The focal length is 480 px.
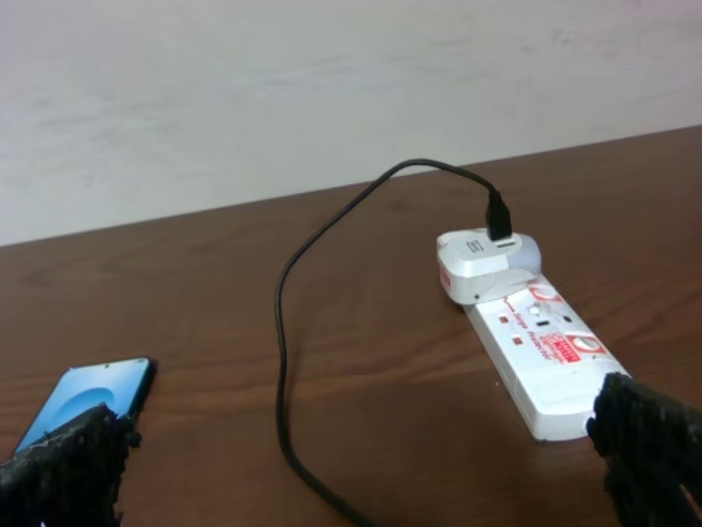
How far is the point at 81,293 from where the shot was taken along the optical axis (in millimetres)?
462

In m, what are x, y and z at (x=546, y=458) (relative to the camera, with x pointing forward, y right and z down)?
(0.260, 0.106, 0.106)

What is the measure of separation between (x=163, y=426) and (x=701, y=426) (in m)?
0.308

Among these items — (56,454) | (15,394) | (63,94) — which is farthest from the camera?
(63,94)

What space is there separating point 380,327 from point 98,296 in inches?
11.16

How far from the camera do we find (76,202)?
22.60 inches

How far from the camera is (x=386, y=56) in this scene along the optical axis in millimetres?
534

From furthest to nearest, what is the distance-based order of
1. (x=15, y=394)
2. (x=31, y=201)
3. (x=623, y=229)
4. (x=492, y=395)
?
(x=31, y=201), (x=623, y=229), (x=15, y=394), (x=492, y=395)

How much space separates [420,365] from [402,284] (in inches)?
3.81

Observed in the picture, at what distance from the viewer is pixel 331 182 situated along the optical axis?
1.973 ft

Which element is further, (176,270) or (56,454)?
(176,270)

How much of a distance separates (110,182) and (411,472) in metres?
0.494

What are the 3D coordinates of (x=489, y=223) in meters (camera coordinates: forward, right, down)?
(0.340, 0.098, -0.029)

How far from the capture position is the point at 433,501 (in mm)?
247

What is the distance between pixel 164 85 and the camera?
519 mm

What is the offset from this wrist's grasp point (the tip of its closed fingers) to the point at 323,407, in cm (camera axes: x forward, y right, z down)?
(21.3, -1.5, 5.9)

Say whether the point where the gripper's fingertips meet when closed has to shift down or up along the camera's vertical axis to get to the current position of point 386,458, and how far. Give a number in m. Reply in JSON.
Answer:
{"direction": "down", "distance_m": 0.077}

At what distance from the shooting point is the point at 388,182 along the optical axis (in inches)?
23.35

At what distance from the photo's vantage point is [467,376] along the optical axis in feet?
1.034

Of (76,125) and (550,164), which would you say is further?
(550,164)

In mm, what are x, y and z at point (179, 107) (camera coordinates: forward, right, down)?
(533, -196, -177)

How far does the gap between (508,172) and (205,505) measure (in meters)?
0.481

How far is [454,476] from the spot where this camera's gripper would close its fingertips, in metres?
0.191

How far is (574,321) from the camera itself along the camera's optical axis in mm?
314

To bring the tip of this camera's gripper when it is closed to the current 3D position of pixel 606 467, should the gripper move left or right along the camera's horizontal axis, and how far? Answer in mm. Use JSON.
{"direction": "right", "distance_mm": 50}

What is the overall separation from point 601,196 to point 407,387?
1.071 ft

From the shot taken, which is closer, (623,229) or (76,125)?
(623,229)
